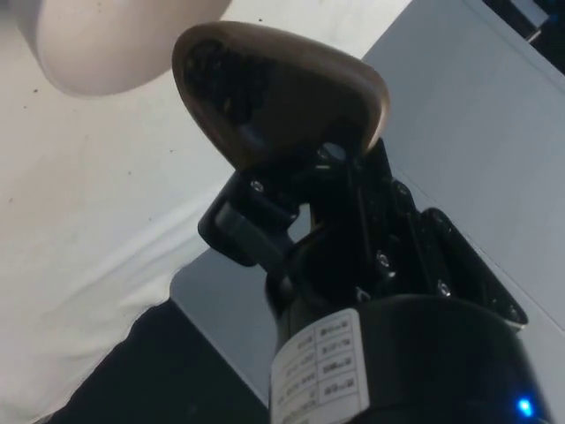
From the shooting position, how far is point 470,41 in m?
1.179

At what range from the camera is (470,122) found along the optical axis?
121.7 cm

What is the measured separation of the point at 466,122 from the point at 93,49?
1.090 m

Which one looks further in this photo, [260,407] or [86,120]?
[260,407]

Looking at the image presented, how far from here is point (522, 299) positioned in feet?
4.145

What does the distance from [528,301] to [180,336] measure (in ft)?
2.894

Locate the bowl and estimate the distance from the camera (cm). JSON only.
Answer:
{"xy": [114, 43], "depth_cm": 27.2}

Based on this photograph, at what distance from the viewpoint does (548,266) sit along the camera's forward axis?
1.233 meters

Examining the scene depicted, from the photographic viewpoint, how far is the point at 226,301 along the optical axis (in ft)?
4.868

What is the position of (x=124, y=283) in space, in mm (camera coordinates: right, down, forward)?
(-227, 89, 767)

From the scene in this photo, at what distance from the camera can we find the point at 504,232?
1.247 meters

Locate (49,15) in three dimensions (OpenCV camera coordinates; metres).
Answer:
(-0.110, -0.097, 0.254)

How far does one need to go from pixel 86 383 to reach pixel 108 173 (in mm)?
955

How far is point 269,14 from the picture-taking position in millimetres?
453

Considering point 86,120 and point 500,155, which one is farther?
point 500,155

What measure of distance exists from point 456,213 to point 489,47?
1.223 feet

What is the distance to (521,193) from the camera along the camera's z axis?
47.98 inches

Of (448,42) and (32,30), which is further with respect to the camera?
(448,42)

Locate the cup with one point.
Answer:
(282, 92)
